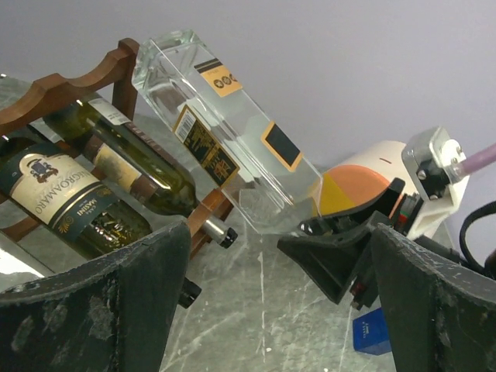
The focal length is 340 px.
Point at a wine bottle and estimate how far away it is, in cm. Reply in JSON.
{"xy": [90, 124], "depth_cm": 42.0}
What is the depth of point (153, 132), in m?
0.695
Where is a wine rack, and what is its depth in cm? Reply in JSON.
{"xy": [56, 91], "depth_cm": 34.8}
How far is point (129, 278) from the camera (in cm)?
9.5
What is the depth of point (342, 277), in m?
0.290
